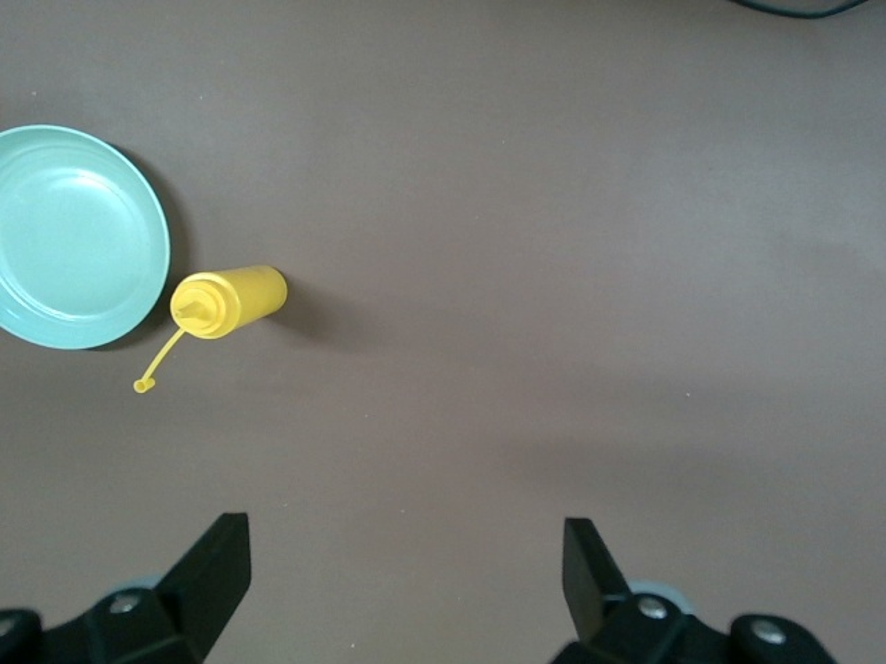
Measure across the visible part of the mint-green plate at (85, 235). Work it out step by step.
Physical size ≈ 19.2 cm
Edge pixels: (85, 134), (85, 347)
Size in the image = 347 − 134 = 213 px
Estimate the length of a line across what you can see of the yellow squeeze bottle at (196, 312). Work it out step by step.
Physical size ≈ 4.3 cm
Edge pixels: (179, 285), (212, 338)
Size in the image = √((212 − 179)² + (338 − 285)²) = 62 px
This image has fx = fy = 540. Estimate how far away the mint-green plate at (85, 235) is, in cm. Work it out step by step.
Depth = focal length × physical size / size in the image = 540 × 19.2 / 213 = 48.7 cm
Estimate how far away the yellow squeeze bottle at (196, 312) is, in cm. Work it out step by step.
Depth = focal length × physical size / size in the image = 540 × 4.3 / 62 = 37.5 cm
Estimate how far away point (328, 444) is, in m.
0.540
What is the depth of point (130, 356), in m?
0.523
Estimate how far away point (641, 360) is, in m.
0.529
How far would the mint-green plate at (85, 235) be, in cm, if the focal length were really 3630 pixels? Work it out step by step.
Depth = focal length × physical size / size in the image = 3630 × 19.2 / 213 = 327.2 cm
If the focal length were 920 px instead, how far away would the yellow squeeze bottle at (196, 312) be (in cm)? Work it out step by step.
Depth = focal length × physical size / size in the image = 920 × 4.3 / 62 = 63.8 cm
